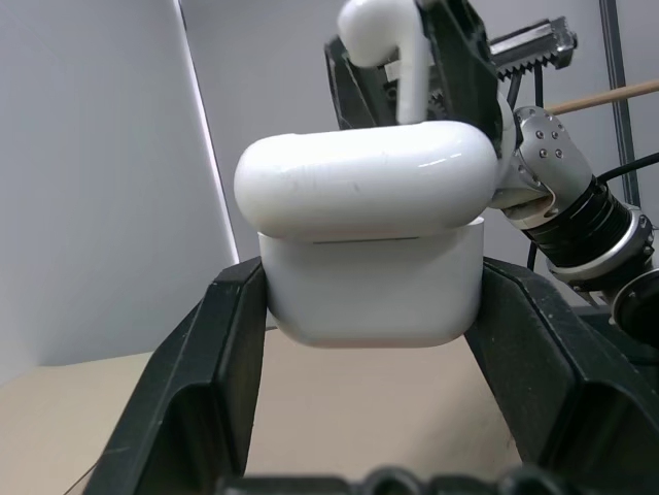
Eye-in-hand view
> Nearer to camera: the surface at <482, 308>, or the surface at <375, 207>?
the surface at <375, 207>
> Please tell me the depth of the surface at <253, 275> as seen from the camera.
3.3 inches
> camera to the surface at <341, 178> distance pls
2.8 inches
> depth of the surface at <367, 230>
3.0 inches
> What's the distance to the surface at <510, 314> from the camera position?
3.0 inches
> Length of the straight line joining the surface at <253, 275> and the surface at <402, 244>?
1.2 inches
> What's the distance to the surface at <402, 244> from the camera position?
3.3 inches
> dist the surface at <375, 207> to the surface at <482, 308>?
1.5 inches
